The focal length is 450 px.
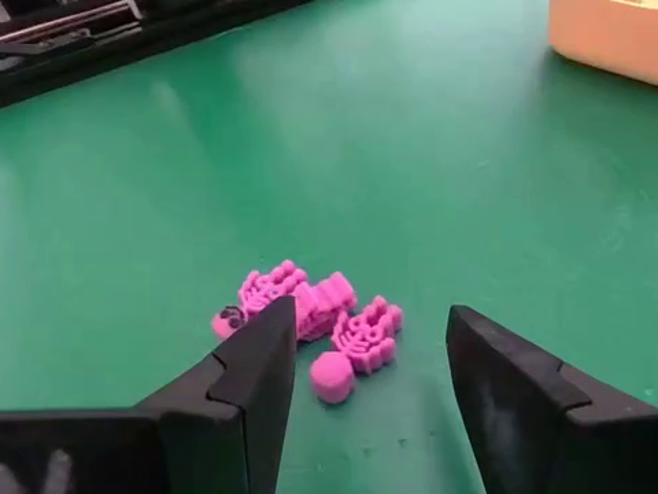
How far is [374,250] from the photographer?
0.554 ft

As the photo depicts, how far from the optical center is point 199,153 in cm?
22.6

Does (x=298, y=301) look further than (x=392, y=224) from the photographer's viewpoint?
No

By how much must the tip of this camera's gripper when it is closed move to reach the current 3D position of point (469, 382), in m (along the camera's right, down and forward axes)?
(0.018, 0.008, -0.021)

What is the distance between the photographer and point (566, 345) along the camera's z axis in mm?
134

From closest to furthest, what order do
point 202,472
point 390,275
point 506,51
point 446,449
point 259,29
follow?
1. point 202,472
2. point 446,449
3. point 390,275
4. point 506,51
5. point 259,29

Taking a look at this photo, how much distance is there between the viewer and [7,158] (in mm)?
246

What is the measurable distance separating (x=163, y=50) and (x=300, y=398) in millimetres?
285

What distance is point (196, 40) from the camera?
324 mm

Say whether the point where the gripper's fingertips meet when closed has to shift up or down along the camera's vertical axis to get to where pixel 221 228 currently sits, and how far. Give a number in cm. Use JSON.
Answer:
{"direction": "up", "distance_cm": 2.7}

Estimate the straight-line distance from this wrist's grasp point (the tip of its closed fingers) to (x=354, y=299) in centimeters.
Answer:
3.5

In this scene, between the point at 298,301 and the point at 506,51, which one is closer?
the point at 298,301

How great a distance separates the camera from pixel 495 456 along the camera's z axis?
0.079 meters

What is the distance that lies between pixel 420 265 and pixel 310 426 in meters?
0.068

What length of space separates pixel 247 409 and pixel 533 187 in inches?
6.20

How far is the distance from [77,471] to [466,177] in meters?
0.178

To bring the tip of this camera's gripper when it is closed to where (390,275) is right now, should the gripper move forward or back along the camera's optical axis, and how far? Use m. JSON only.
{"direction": "forward", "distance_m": 0.051}

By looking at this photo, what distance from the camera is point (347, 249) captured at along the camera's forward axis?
0.562ft

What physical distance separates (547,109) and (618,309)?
116mm

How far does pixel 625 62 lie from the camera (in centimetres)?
20.6

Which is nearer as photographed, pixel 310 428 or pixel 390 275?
pixel 310 428

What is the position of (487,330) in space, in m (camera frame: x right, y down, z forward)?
(0.031, 0.016, 0.088)

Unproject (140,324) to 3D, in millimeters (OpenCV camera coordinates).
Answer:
(-68, 28, 159)

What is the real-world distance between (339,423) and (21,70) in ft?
1.000

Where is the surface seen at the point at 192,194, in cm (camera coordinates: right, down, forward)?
(-6.3, -2.4, 20.5)

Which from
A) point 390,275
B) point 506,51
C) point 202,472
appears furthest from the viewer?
point 506,51

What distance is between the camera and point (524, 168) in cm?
18.9
